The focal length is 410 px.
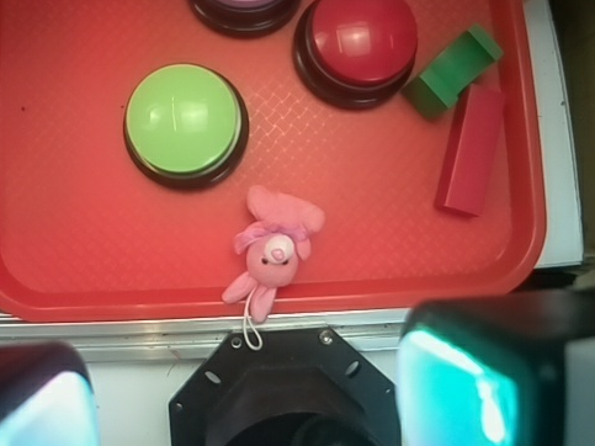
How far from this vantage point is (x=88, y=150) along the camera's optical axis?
274 mm

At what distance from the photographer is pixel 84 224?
27.2cm

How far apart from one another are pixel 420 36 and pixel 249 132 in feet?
0.49

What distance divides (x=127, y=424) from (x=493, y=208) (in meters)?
0.31

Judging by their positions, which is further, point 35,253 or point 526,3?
point 526,3

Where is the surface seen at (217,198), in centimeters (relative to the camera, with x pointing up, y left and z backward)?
(1.7, 5.6, -28.5)

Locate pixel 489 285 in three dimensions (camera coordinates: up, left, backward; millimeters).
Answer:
(-44, -135, -297)

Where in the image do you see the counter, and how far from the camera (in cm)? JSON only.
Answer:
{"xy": [558, 154], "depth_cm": 32.8}

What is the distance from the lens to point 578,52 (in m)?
0.33

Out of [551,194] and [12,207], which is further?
[551,194]

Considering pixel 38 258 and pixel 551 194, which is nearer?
pixel 38 258

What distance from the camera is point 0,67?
26.8cm

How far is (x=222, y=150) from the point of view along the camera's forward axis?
257mm

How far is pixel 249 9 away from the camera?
0.28m

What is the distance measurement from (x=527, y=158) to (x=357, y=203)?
129 millimetres

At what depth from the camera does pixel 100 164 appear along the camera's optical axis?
10.84 inches

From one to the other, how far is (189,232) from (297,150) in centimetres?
9.7

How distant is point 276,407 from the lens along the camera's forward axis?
20.9 centimetres
